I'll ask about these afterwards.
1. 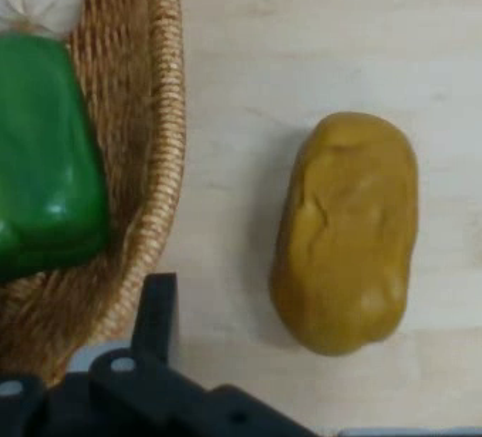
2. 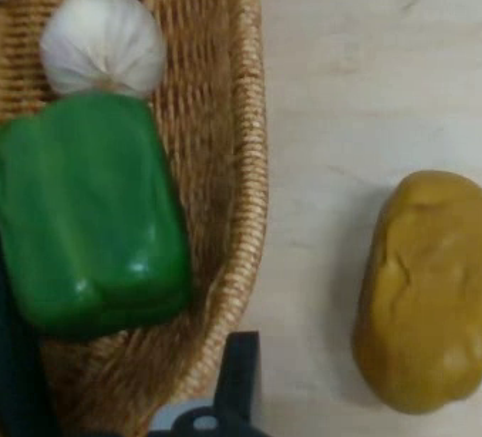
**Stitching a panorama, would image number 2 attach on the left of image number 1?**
Yes

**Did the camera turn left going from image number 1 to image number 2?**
Yes

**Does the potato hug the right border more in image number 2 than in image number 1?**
Yes

